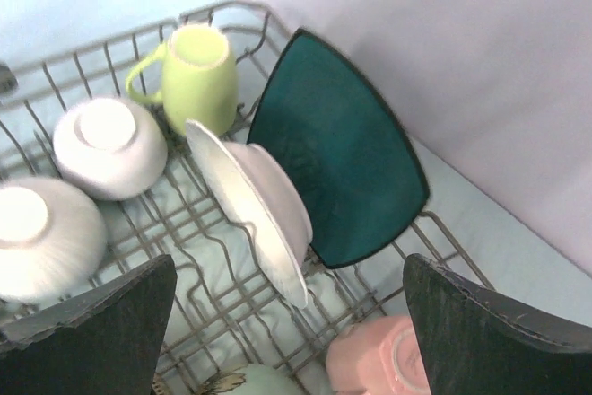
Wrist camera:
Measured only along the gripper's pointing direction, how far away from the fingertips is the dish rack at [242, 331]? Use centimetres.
6.9cm.
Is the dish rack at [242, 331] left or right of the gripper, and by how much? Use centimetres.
Left by 4.4cm.
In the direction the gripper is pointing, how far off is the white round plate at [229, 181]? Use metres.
0.177m.
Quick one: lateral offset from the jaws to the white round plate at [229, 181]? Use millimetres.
Left by 56mm.
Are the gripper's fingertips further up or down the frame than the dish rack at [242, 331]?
Up.
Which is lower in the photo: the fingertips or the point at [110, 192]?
The fingertips.
